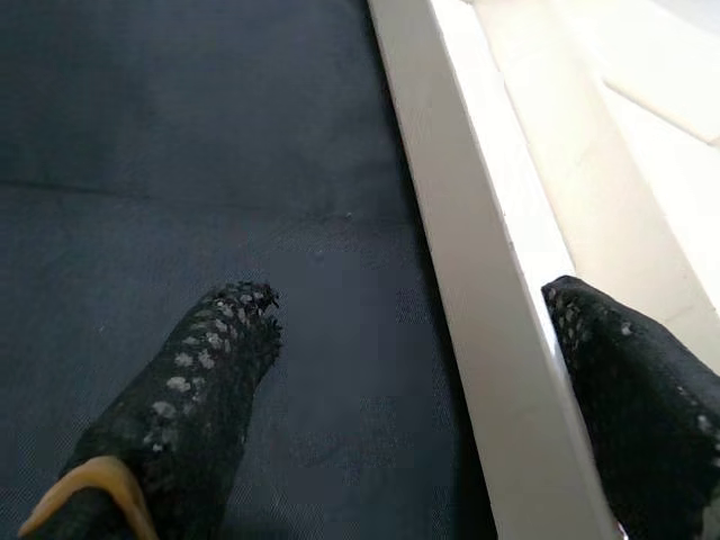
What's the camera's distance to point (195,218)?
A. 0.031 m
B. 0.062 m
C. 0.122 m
C.
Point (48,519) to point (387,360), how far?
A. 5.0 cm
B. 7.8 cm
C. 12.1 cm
B.
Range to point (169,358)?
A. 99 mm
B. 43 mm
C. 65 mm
C.
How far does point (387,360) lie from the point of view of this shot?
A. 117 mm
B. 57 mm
A.
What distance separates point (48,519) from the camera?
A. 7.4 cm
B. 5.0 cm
B.
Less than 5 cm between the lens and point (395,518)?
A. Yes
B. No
B.
